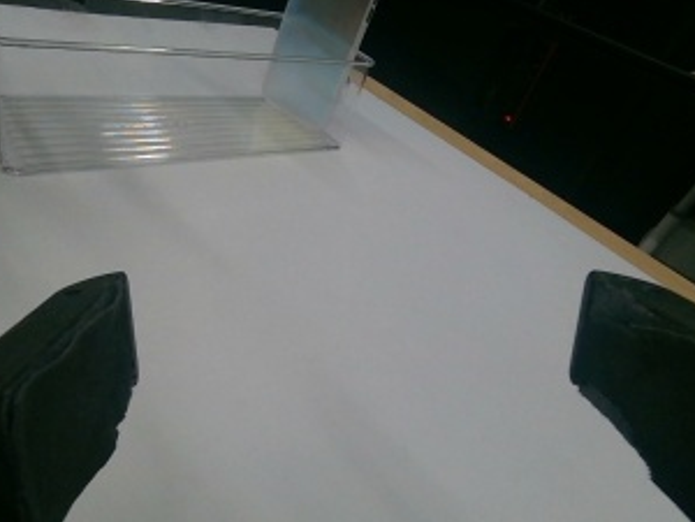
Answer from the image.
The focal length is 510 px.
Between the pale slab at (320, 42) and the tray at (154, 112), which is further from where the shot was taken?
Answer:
the pale slab
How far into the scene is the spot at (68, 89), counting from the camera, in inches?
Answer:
10.6 in
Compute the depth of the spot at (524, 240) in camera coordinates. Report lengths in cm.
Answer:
40.1 cm
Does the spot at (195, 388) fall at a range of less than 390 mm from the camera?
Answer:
yes
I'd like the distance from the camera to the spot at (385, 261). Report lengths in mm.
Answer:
315 mm
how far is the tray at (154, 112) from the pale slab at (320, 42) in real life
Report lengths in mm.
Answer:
144 mm
